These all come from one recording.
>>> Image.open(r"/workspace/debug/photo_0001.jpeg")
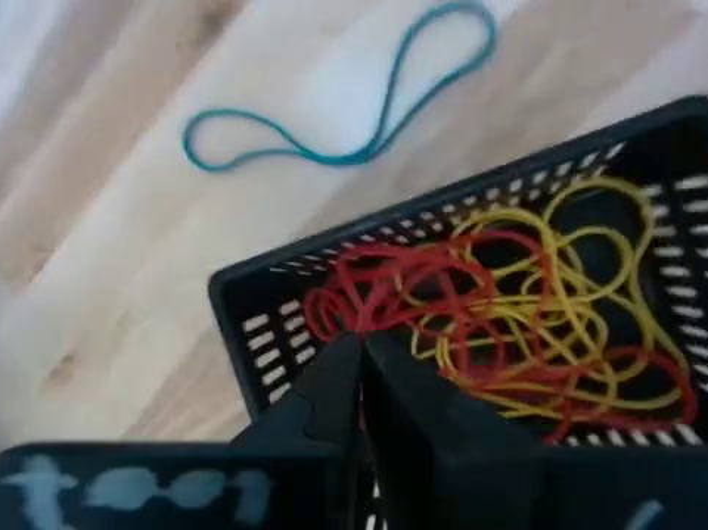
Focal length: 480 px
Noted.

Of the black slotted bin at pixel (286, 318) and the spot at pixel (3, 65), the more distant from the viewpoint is the spot at pixel (3, 65).
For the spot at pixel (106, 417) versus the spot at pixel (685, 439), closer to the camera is the spot at pixel (685, 439).
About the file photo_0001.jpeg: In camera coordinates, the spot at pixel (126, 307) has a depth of 24 centimeters.
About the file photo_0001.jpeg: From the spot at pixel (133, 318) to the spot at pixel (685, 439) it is 23 centimeters.
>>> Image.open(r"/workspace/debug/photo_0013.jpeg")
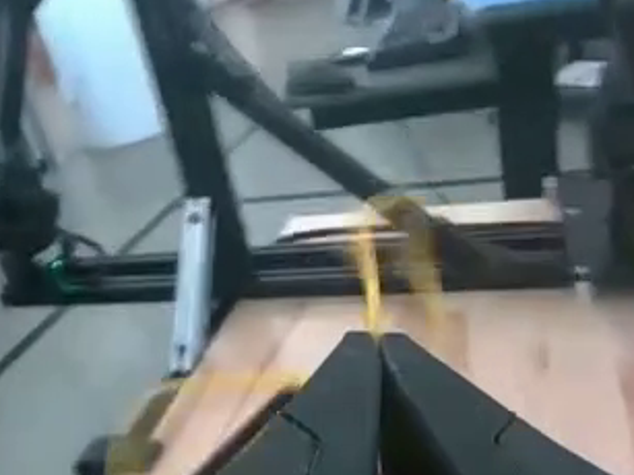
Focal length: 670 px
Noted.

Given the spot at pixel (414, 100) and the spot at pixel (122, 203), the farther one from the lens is the spot at pixel (122, 203).
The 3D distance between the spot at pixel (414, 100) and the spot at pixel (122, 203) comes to 254 centimeters.
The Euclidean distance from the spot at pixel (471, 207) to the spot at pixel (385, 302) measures 19 centimeters.
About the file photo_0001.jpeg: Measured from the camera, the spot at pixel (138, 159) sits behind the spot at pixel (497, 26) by 5 centimeters.
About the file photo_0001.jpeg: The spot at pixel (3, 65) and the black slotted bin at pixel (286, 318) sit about 21 centimeters from each other.
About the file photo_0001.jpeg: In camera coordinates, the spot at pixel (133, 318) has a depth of 24 centimeters.
